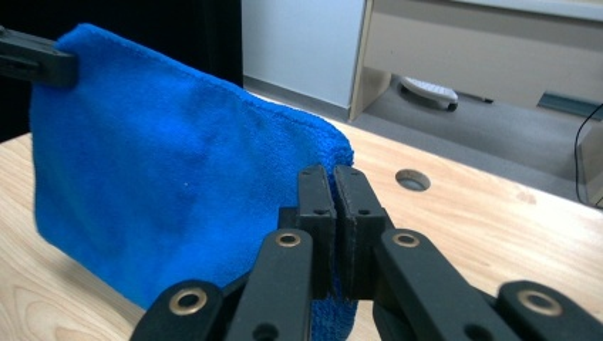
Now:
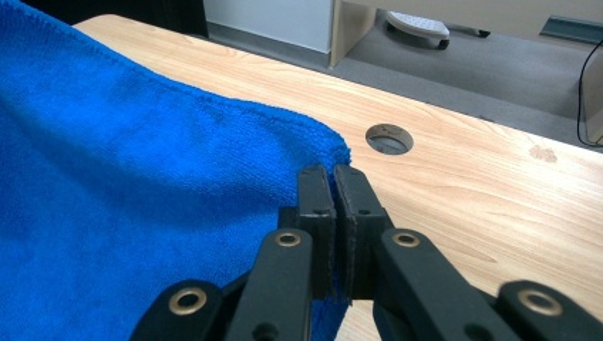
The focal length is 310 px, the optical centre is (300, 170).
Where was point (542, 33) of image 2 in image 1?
[539, 104]
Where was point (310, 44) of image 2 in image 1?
[333, 100]
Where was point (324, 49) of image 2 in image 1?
[345, 104]
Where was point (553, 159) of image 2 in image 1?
[534, 202]
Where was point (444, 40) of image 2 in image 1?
[453, 103]
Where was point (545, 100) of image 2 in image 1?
[547, 162]
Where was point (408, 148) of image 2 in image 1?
[427, 187]
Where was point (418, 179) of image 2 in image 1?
[434, 209]
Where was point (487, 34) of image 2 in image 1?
[491, 101]
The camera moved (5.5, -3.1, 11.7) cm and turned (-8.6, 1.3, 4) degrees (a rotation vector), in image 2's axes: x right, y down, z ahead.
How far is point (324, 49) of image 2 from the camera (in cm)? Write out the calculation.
Match in image 1: (345, 104)
Lens distortion: small
Corrected for the turn = (345, 104) rotated by (8.6, -1.3, -4) degrees = (333, 51)
Disparity in x = 333 - 324 = 9 px, too small to triangulate
Estimated depth ~ 151.4 cm
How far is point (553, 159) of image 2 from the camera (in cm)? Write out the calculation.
Match in image 1: (534, 202)
Lens distortion: small
Corrected for the turn = (534, 202) rotated by (8.6, -1.3, -4) degrees = (523, 139)
Disparity in x = 523 - 553 = -30 px
Pixels from centre = 523 - 300 = 223 px
Depth = (focal length * move right - pixels from centre * move ahead) / disparity = (310 * 5.5 - 223 * 11.7) / (-30) = (1705 - 2609.1) / (-30) = -904.1 / (-30) = 30.1 cm
